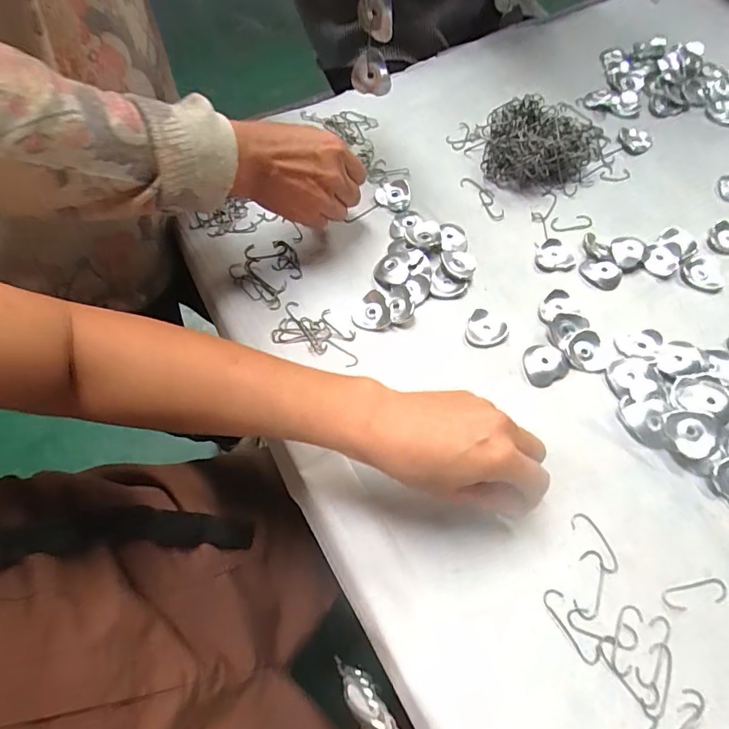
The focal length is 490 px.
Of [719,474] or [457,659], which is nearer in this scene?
[457,659]

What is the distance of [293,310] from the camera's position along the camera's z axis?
1.437 ft

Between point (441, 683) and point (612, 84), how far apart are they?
63.1cm

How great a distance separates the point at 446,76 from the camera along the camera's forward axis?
22.92 inches

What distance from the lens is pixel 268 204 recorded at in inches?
15.69

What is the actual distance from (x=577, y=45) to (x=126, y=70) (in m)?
0.53

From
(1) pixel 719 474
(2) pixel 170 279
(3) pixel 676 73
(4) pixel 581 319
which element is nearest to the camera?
(1) pixel 719 474

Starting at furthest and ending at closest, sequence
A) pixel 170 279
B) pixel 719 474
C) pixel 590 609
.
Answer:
pixel 170 279 > pixel 719 474 > pixel 590 609

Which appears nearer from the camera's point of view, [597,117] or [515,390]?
[515,390]

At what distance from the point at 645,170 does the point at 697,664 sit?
454 mm

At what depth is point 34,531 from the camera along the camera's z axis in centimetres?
34.6

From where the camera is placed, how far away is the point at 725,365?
0.39 meters

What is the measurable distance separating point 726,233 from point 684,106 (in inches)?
7.67

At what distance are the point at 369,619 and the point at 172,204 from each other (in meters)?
0.32

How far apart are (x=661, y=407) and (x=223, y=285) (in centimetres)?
38.0

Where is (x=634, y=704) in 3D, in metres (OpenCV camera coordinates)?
(0.163, 0.206, 0.297)

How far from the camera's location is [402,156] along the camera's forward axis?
52.7 cm

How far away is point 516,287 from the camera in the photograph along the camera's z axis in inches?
17.36

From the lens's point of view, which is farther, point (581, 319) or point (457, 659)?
point (581, 319)

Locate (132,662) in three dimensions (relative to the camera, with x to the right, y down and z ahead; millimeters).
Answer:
(-155, 199, 328)

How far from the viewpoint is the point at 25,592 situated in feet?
1.01

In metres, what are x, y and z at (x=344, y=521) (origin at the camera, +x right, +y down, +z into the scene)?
(-0.014, 0.114, 0.356)

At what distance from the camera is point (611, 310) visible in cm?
43.0
